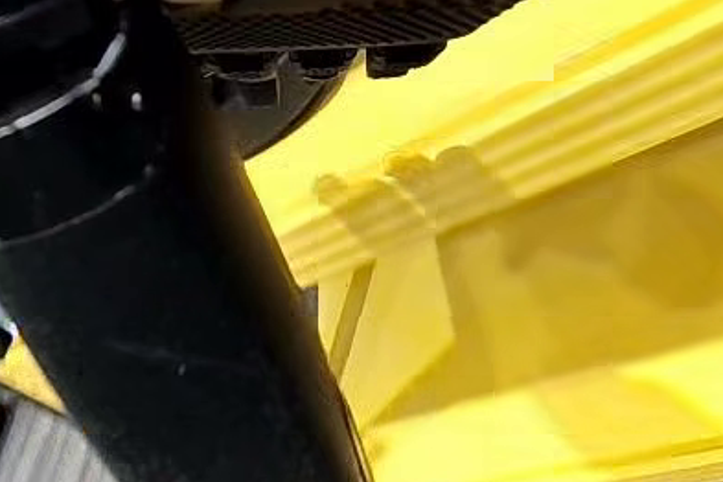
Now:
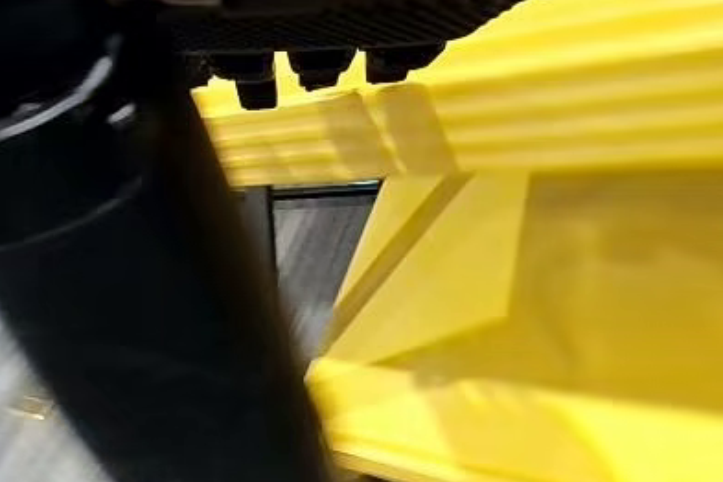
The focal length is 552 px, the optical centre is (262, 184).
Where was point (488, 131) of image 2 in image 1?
[348, 237]
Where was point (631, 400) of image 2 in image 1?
[570, 370]
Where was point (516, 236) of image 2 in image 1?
[437, 267]
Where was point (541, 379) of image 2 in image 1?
[500, 381]
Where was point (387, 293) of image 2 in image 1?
[356, 355]
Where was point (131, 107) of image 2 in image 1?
on the gripper
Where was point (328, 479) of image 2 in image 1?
on the gripper
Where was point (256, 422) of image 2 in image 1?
on the gripper
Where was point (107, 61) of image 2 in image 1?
on the gripper
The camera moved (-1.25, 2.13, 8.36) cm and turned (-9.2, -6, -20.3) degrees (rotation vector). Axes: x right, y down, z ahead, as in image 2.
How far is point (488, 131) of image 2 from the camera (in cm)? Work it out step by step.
Same point in image 1: (348, 237)
Lens distortion: small
With the camera's turn undone = (348, 237) rotated by (9.2, 6, 20.3) degrees = (398, 187)
Disparity in x = 398 - 488 = -90 px
Pixels from centre = 398 - 262 = 136 px
Depth = (focal length · move right - pixels from centre · move ahead) / disparity = (552 · (-1.25) - 136 · 8.36) / (-90) = (-690 - 1136.96) / (-90) = -1826.96 / (-90) = 20.3 cm
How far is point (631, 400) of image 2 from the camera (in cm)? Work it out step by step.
Same point in image 1: (570, 370)
Lens distortion: small
With the camera's turn undone = (570, 370) rotated by (9.2, 6, 20.3) degrees = (559, 389)
Disparity in x = 559 - 631 = -72 px
Pixels from centre = 559 - 262 = 297 px
Depth = (focal length · move right - pixels from centre · move ahead) / disparity = (552 · (-1.25) - 297 · 8.36) / (-72) = (-690 - 2482.92) / (-72) = -3172.92 / (-72) = 44.1 cm
